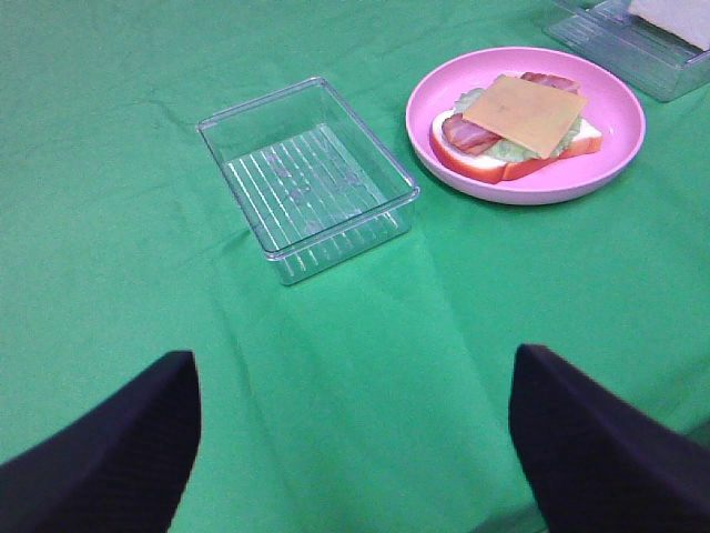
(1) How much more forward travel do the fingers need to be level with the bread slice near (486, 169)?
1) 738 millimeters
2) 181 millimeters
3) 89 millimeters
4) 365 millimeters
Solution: 4
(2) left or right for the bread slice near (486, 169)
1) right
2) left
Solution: 1
